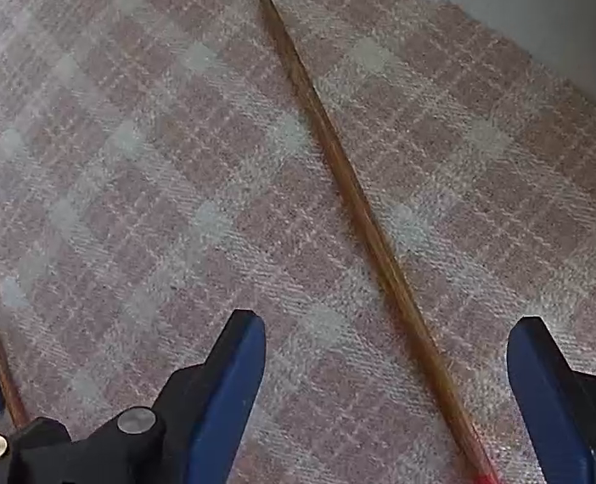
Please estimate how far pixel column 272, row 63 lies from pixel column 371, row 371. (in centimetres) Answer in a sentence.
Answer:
The distance separating pixel column 272, row 63 and pixel column 371, row 371 is roughly 10.7 cm.
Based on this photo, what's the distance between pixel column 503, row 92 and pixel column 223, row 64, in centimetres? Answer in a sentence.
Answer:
The Euclidean distance from pixel column 503, row 92 to pixel column 223, row 64 measures 9.8 cm.
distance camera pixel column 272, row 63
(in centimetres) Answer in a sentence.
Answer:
The camera sees pixel column 272, row 63 at a depth of 17.4 cm.
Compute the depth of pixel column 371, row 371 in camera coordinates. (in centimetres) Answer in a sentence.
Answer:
Relative to the camera, pixel column 371, row 371 sits at a depth of 15.3 cm.
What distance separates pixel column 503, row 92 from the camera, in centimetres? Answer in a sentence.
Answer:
Measured from the camera, pixel column 503, row 92 is 15.6 cm away.
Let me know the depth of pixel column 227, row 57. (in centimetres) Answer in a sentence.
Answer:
The camera depth at pixel column 227, row 57 is 17.9 cm.
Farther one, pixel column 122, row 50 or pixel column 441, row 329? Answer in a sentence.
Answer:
Of pixel column 122, row 50 and pixel column 441, row 329, the more distant from the viewpoint is pixel column 122, row 50.
